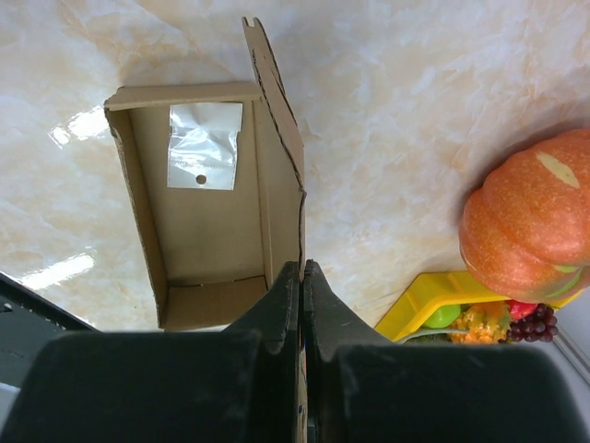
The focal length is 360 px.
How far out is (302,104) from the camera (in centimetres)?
29.1

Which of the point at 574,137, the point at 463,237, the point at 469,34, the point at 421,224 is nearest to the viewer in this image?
the point at 469,34

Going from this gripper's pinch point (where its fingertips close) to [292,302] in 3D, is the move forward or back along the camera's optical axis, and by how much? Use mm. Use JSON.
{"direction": "back", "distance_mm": 51}

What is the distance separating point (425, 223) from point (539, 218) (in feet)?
0.468

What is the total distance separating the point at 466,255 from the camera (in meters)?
0.423

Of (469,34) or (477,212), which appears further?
(477,212)

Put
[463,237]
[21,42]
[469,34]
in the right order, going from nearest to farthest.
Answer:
[21,42] → [469,34] → [463,237]

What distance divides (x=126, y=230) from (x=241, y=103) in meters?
0.164

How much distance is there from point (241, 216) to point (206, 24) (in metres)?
0.150

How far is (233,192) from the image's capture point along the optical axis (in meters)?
0.303

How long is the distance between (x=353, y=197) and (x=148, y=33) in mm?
241

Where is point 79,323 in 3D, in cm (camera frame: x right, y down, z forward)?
(-25.1, 11.5, 40.6)

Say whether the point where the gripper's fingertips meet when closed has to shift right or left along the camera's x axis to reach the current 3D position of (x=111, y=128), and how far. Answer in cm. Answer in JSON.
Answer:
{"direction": "left", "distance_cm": 11.4}

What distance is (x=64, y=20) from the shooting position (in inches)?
8.18

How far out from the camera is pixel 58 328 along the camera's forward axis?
1.300 ft

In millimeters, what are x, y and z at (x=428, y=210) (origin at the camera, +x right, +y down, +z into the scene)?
(159, -14, 444)

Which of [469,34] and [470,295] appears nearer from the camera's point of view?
[469,34]

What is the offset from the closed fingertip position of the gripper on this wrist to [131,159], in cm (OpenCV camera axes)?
(-11.7, -6.2, 9.8)

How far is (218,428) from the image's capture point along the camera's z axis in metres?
0.029

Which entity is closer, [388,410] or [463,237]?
[388,410]

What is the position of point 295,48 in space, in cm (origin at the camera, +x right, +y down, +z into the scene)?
(-0.3, -12.5, 25.8)

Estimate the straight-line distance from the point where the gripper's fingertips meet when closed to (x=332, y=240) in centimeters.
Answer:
28.4

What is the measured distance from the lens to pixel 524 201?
0.346m

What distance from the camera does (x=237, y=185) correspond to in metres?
0.300

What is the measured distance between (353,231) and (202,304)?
0.649 feet

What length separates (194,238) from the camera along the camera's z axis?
31.7cm

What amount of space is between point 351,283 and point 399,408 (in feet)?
1.623
